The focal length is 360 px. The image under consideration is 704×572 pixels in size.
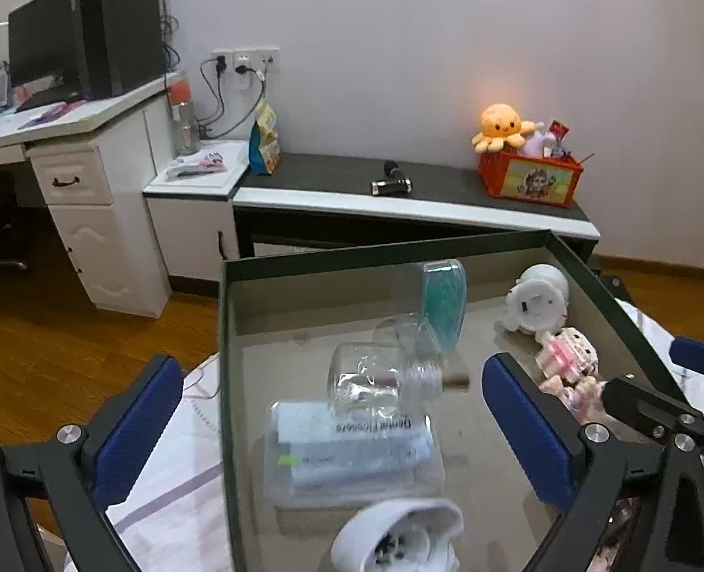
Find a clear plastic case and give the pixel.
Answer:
[349,447]

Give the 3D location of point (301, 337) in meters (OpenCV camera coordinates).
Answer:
(-0.036, 0.038, 0.261)

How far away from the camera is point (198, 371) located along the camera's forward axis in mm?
238

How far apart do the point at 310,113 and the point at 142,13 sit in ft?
2.263

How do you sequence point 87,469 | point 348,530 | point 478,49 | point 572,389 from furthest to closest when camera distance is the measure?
point 478,49
point 572,389
point 348,530
point 87,469

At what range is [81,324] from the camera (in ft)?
3.529

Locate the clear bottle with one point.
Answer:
(376, 383)

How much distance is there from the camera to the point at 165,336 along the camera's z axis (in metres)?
1.111

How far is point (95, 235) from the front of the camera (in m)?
0.902

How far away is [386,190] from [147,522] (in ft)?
3.288

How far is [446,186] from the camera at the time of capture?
112.4cm

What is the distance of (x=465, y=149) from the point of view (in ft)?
3.981

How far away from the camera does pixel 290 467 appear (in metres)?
0.163

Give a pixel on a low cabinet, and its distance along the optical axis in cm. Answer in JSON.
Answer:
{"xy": [414, 200], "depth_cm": 104.1}

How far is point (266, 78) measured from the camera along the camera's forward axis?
107.0 cm

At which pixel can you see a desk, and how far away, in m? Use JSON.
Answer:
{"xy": [61, 129], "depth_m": 0.655}

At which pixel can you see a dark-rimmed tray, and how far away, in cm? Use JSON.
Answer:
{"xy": [226, 395], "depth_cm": 17.2}

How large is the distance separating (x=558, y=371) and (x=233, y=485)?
0.214 m

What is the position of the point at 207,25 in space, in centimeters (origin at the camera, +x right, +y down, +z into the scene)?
(-48.7, -88.2, 93.3)

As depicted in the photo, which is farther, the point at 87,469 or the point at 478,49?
the point at 478,49

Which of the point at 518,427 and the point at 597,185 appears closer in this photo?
the point at 518,427

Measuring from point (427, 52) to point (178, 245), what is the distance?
104.9 cm
